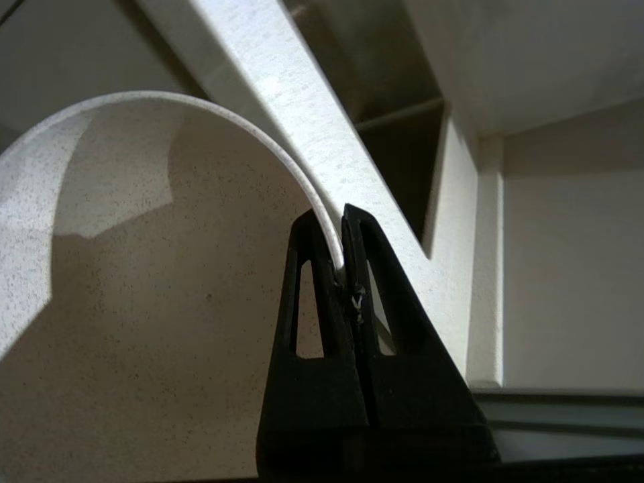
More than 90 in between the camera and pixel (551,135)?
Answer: no
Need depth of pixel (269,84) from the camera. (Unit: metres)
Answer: about 0.355 m
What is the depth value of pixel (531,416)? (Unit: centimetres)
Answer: about 60.2 cm
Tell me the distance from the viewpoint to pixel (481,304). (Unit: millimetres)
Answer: about 680 mm
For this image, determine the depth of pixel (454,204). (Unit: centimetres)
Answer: about 72.0 cm
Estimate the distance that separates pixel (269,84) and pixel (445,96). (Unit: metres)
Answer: about 0.561 m
